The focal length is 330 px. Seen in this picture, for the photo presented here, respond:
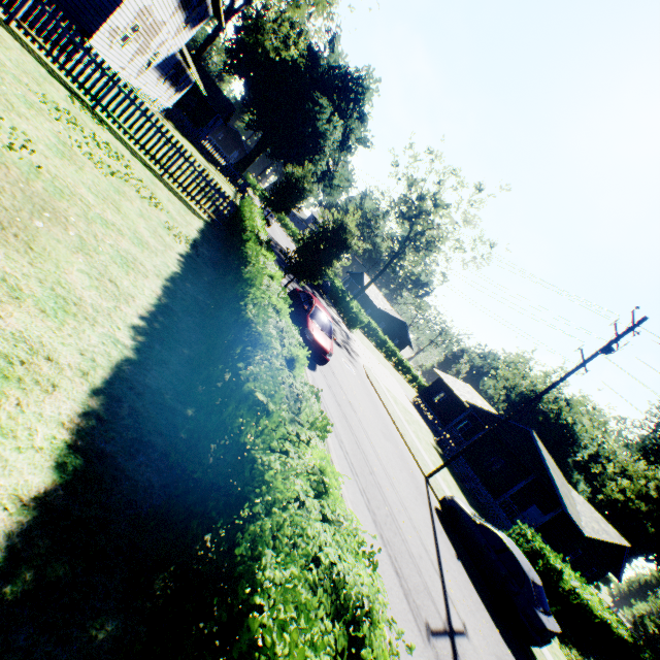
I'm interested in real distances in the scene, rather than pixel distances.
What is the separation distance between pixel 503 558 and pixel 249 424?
40.9 ft

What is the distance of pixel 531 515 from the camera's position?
2666 cm

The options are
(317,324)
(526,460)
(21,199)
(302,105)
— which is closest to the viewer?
(21,199)

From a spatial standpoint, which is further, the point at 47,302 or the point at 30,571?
the point at 47,302

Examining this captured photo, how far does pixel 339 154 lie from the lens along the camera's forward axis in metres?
58.6

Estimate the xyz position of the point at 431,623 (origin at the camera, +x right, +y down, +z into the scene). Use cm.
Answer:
(209, 604, 680)

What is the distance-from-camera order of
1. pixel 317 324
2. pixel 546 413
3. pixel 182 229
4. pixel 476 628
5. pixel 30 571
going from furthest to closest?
pixel 546 413 > pixel 317 324 > pixel 182 229 > pixel 476 628 > pixel 30 571

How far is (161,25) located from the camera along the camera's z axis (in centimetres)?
1872

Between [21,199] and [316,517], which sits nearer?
[316,517]

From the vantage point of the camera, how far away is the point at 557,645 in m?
14.4

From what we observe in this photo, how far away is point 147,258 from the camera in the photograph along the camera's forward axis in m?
7.75

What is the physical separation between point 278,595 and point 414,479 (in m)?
13.5

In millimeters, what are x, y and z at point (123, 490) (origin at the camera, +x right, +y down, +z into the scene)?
(-2172, 1685, 3467)

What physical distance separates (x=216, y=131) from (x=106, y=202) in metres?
86.6

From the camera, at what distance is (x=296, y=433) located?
155 inches

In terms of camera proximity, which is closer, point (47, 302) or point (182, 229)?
point (47, 302)

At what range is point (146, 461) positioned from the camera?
3.94 m

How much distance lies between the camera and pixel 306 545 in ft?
8.11

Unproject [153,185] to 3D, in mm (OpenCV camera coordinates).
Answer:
(-6657, -5454, 12422)

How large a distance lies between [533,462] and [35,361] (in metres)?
29.3

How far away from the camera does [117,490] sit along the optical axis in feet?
11.2

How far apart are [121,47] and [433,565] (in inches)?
1057

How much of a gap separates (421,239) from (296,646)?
43.2 m
